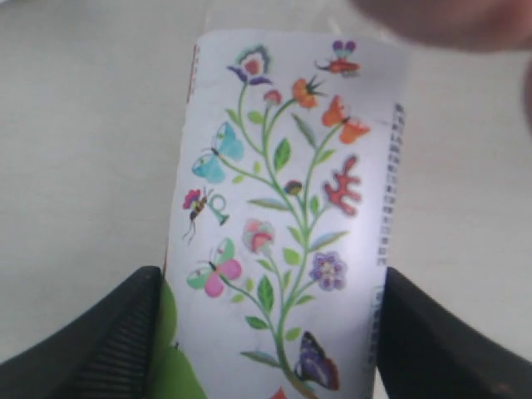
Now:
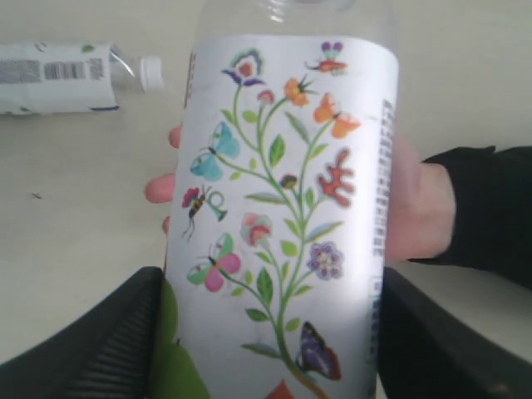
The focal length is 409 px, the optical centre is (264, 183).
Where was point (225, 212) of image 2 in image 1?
moved
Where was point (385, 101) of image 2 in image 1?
moved
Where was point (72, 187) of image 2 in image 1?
[12, 181]
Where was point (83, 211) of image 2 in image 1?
[43, 229]
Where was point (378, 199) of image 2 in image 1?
moved
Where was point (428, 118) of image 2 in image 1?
out of view
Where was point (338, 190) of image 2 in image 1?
moved
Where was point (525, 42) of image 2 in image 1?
out of view
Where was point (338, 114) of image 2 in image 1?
moved
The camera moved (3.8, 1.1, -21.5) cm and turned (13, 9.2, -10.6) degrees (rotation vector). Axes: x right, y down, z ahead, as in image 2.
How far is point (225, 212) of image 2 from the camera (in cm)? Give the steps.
Match in image 1: it moved, so can't triangulate
Estimated depth ~ 9.1 cm
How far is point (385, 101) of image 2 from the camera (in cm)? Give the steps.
Match in image 1: it moved, so can't triangulate
Estimated depth ~ 9.9 cm
